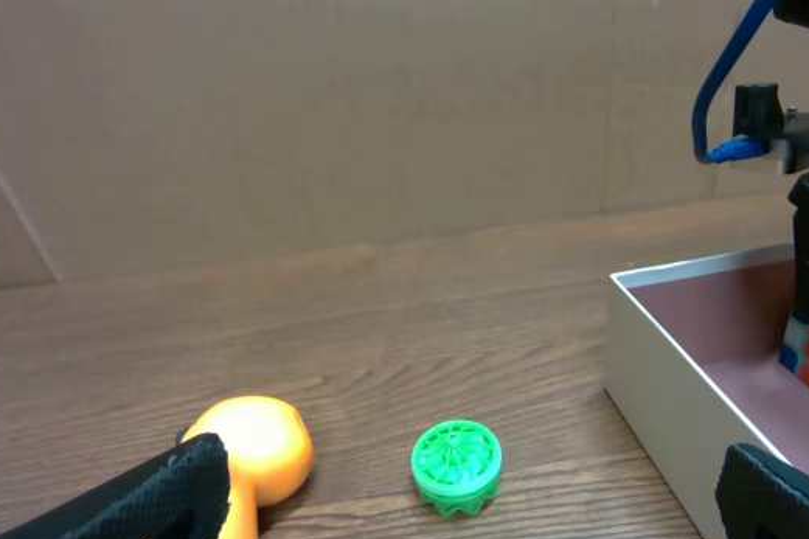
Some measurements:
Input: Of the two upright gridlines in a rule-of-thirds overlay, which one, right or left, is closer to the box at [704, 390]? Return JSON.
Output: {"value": "right"}
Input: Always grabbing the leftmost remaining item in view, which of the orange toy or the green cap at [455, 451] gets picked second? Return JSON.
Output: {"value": "the green cap"}
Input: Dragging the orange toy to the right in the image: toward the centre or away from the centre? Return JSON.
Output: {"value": "toward the centre"}
